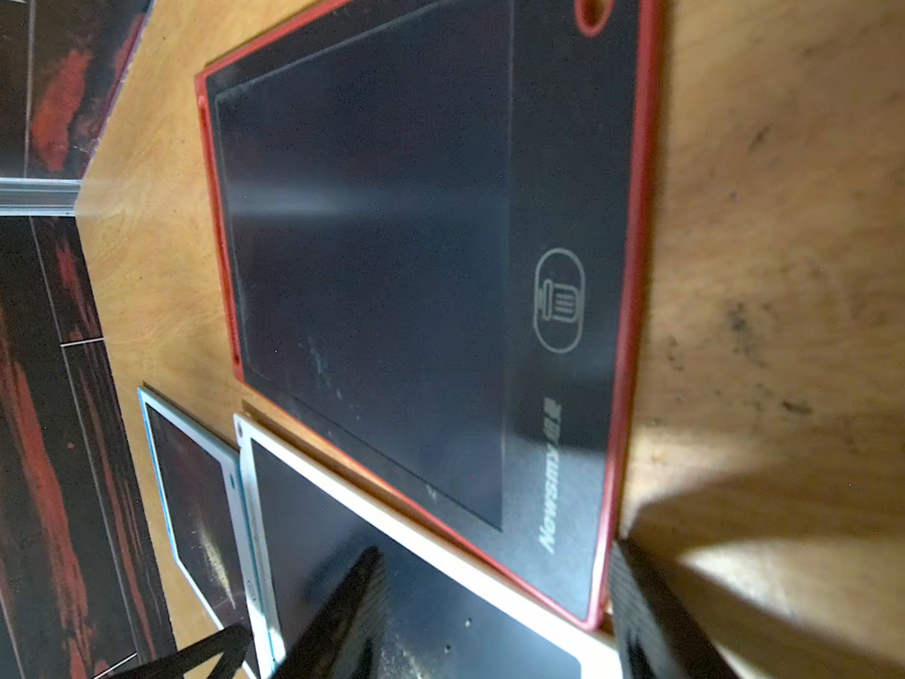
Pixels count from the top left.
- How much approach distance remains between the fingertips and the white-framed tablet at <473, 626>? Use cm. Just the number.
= 1.7
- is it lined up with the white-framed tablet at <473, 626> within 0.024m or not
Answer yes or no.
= No.
